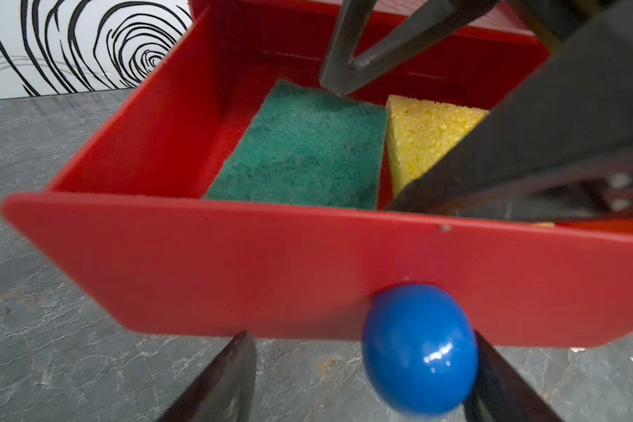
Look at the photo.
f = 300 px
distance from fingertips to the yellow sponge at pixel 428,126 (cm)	10.3
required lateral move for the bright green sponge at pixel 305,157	left
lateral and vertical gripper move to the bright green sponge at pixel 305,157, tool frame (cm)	2.3 left / 2.9 up
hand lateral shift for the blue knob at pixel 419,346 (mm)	15 right
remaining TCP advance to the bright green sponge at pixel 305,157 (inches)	2.7
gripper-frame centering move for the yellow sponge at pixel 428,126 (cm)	3.8 right / 3.7 up
